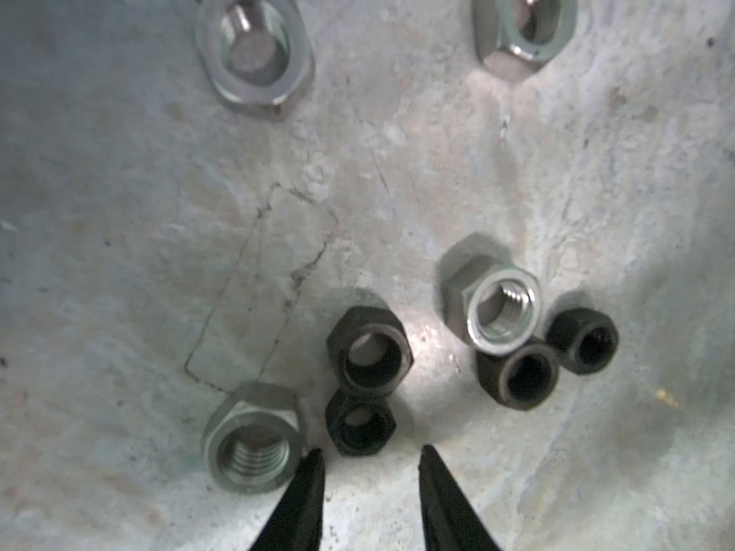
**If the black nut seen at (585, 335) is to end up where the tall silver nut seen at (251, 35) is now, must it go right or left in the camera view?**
Left.

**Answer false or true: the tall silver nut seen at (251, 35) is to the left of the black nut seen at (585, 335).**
True.

